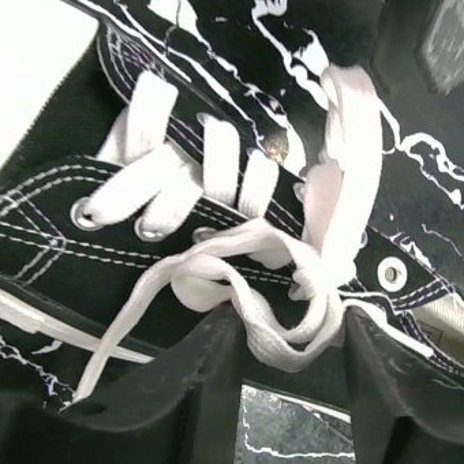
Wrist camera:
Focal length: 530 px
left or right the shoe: Left.
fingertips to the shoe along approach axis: 2.0 cm.
